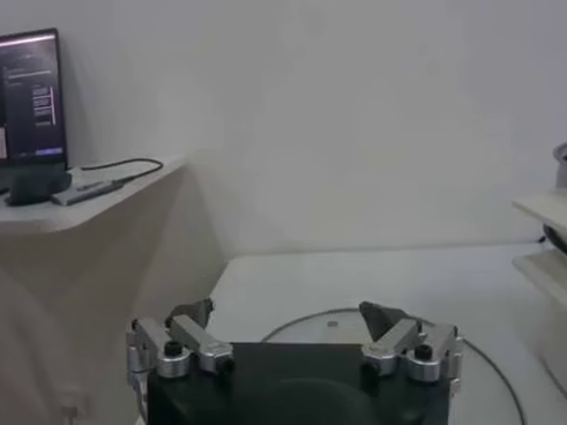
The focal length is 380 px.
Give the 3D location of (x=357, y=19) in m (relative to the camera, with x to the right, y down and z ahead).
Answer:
(0.118, -0.309, 0.610)

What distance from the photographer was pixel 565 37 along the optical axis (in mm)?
578

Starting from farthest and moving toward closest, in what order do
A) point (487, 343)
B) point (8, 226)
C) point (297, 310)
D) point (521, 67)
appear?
point (521, 67)
point (297, 310)
point (487, 343)
point (8, 226)

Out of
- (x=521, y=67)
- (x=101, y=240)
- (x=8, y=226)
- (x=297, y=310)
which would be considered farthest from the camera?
(x=101, y=240)

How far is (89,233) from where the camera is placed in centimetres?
79.3

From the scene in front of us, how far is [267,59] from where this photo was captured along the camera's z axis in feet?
2.122

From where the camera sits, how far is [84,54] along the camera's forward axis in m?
0.689

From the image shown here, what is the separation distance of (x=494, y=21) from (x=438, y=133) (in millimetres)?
181

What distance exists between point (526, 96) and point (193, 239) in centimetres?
63.2

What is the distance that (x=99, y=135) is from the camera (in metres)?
0.728

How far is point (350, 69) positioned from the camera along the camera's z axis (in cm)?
63.2

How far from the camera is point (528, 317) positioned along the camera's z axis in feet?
1.558

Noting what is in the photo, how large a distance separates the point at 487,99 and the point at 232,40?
43.1 cm

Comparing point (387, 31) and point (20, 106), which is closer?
point (387, 31)

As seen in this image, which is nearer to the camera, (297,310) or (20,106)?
(297,310)

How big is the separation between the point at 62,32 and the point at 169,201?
36.3 cm

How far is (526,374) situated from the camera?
391mm

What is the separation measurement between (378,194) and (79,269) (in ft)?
2.153

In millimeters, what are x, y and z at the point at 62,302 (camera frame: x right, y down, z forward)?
(-510, 207, 858)

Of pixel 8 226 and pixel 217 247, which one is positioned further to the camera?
pixel 217 247

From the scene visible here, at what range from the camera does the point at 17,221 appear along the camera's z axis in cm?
39.4

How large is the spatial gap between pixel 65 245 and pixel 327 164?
59.1cm

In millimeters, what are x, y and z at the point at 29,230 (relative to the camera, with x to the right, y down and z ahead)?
(-271, 19, 395)
